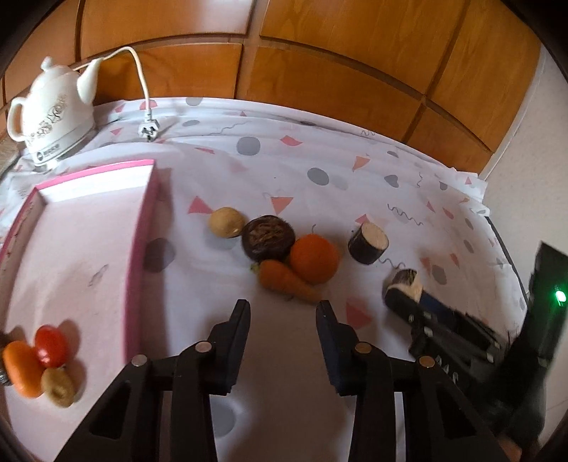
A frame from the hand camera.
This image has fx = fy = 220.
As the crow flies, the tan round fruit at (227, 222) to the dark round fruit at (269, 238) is 35 mm.
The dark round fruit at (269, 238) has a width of 41 mm.
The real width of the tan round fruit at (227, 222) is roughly 28 mm.
